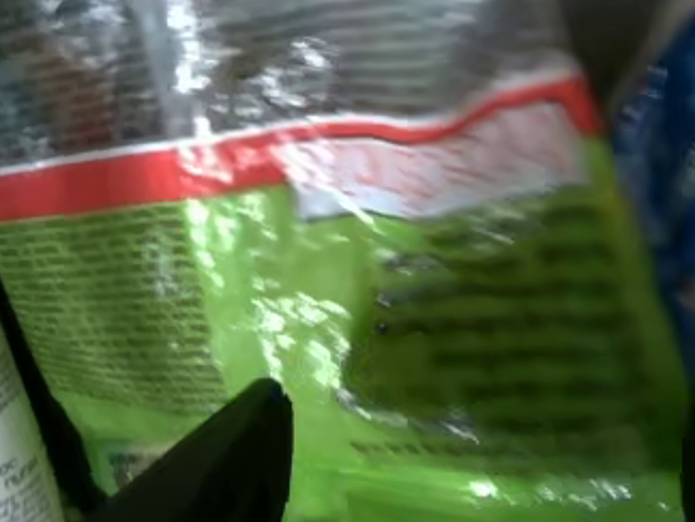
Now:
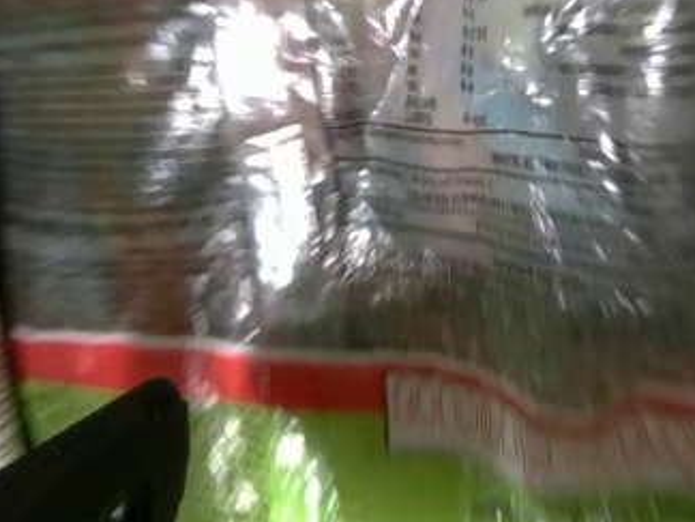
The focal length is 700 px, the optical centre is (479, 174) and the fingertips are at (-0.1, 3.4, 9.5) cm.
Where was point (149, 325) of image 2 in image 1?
[71, 142]
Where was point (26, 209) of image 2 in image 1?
out of view
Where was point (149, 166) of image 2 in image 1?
out of view
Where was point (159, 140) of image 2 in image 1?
out of view
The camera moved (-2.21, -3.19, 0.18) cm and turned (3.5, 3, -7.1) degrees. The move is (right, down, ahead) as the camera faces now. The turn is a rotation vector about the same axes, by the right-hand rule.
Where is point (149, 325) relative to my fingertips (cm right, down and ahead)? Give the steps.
Same point in image 1: (71, 142)
Lens distortion: small
Without the rotation = (71, 142) rotated by (-3.5, -3, 7.1) degrees = (27, 130)
Shift in y = 130 - 325 = -195 px
Pixels from centre = 130 - 174 = -44 px
Depth = (focal length * move down - pixels from centre * move ahead) / shift = (700 * (-3.19) - (-44) * 0.18) / (-195) = (-2233 - (-7.92)) / (-195) = -2225.08 / (-195) = 11.4 cm
Right of the camera = (x - centre x) * depth / focal length = (149 - 479) * 11.4 / 700 = -5.4 cm
Down from the camera = (y - centre y) * depth / focal length = (325 - 174) * 11.4 / 700 = 2.5 cm
Offset = (right, down, depth) - fingertips = (-5.4, 2.5, 11.4) - (-0.1, 3.4, 9.5) = (-5.3, -0.9, 1.9) cm
Would closing now pinch that exact spot? no
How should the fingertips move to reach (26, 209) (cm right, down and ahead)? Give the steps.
Same point in image 1: out of view, so can't triangulate
Estimated depth ~ 11.6 cm
Right of the camera = (x - centre x) * depth / focal length = (26 - 479) * 11.6 / 700 = -7.5 cm
Down from the camera = (y - centre y) * depth / focal length = (209 - 174) * 11.6 / 700 = 0.6 cm
Offset = (right, down, depth) - fingertips = (-7.5, 0.6, 11.6) - (-0.1, 3.4, 9.5) = (-7.4, -2.8, 2.1) cm
Would closing now pinch that exact spot? no
